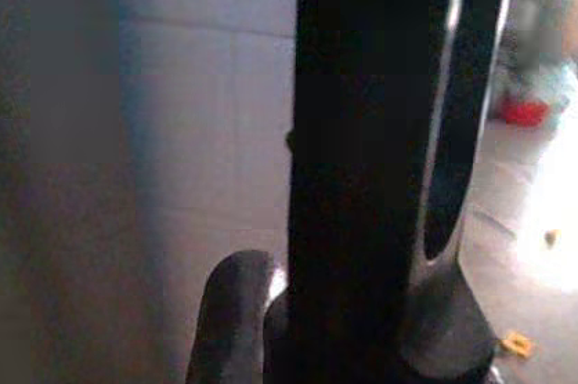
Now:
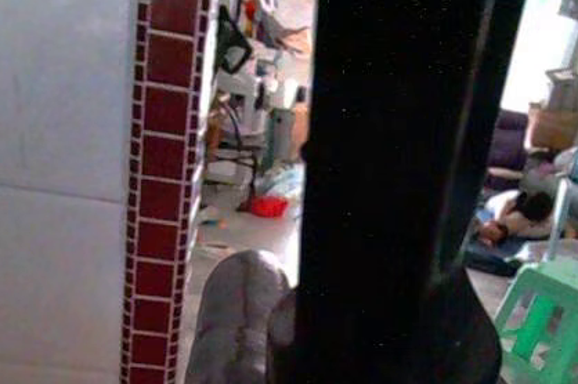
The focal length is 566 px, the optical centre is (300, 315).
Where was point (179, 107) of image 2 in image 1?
out of view
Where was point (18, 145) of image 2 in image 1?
out of view
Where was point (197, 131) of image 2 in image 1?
out of view
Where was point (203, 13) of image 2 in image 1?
out of view
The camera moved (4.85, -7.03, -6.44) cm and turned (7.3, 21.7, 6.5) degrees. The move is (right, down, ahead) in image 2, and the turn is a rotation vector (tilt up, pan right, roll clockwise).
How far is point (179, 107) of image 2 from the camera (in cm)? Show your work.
Same point in image 1: out of view, so can't triangulate
Depth ~ 57.0 cm
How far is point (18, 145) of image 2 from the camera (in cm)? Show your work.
Same point in image 1: out of view, so can't triangulate
Depth ~ 59.6 cm
